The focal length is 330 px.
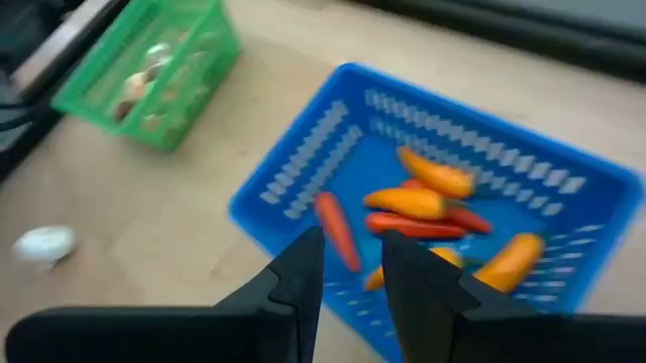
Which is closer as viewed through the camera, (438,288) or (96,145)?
(438,288)

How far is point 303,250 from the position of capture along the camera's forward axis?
0.09 m

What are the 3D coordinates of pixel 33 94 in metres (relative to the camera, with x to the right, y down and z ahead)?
(-0.347, -0.106, 0.390)

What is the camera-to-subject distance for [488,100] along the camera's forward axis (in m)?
0.22

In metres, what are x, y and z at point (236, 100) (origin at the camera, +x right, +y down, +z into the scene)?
(-0.079, -0.075, 0.298)

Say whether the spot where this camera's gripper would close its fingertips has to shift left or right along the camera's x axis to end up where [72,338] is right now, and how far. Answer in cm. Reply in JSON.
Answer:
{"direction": "left", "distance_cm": 3.8}

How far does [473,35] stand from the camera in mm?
238

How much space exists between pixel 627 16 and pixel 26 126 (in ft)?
1.79

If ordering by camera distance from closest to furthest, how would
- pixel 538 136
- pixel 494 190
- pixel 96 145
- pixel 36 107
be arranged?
pixel 538 136
pixel 494 190
pixel 96 145
pixel 36 107

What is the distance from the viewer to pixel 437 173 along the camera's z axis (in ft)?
0.63

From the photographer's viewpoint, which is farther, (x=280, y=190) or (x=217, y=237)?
(x=217, y=237)

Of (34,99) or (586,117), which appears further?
(34,99)

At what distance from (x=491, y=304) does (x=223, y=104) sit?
28.8 centimetres

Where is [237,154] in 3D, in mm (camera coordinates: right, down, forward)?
(-71, -23, 272)

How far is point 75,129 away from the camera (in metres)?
0.37

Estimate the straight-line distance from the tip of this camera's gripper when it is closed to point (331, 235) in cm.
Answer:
9.6

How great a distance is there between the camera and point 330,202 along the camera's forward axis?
0.21m

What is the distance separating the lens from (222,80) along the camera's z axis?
31.5 centimetres

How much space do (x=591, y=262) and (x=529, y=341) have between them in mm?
103

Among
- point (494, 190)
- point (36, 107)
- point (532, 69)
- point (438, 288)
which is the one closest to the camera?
point (438, 288)

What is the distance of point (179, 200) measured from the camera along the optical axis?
274 millimetres

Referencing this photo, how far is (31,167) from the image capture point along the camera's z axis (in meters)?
0.37

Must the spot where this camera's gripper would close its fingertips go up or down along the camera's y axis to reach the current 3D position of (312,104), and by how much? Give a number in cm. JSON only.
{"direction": "up", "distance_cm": 6.4}

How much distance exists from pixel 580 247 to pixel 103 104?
38.2 centimetres

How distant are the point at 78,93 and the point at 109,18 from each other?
177 mm

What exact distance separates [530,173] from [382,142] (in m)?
0.09

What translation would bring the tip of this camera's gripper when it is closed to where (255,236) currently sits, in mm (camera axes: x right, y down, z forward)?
(-45, 9, 59)
